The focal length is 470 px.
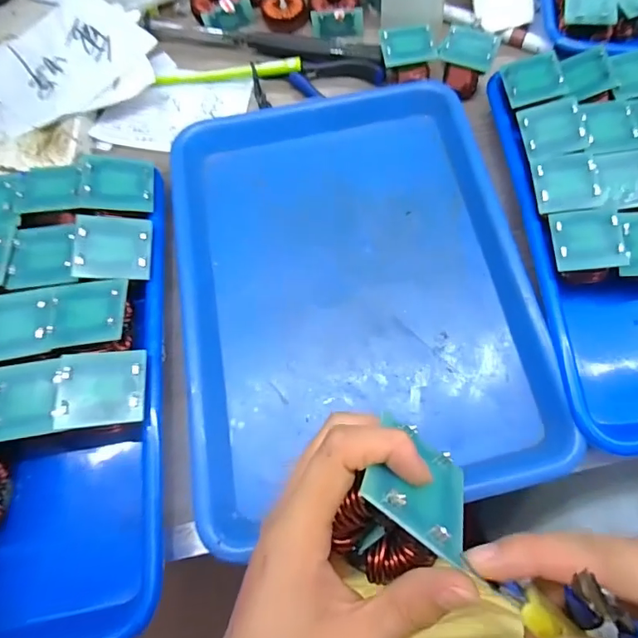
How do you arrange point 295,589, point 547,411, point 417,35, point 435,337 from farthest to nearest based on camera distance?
point 417,35, point 435,337, point 547,411, point 295,589

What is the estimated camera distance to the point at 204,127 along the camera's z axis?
1.353ft

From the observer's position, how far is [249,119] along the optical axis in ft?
1.37

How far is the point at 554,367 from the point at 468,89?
271 millimetres

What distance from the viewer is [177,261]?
0.36m

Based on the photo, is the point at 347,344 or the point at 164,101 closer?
the point at 347,344

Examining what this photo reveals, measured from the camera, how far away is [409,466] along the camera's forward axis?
6.93 inches

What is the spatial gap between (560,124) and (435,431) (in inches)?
10.03

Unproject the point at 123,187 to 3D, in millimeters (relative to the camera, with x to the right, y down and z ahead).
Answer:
(-144, -100, 368)

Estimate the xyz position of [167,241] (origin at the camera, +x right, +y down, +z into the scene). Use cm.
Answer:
(-11.3, -6.0, 37.4)

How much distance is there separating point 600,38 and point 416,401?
0.39 metres

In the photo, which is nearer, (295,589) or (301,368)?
(295,589)

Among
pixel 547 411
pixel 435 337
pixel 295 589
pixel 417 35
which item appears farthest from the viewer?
pixel 417 35

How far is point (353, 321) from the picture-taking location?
0.36m

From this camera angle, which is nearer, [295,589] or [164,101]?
[295,589]

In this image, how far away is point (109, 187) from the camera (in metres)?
0.37

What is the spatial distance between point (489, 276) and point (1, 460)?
356mm

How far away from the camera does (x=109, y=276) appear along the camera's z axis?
13.72 inches

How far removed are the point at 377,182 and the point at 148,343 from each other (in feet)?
0.70

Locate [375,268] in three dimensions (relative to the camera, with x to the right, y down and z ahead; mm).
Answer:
(45, -40, 366)

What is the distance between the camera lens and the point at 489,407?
1.075 feet

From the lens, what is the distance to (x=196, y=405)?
1.072 feet

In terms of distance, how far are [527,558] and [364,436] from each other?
0.07 meters
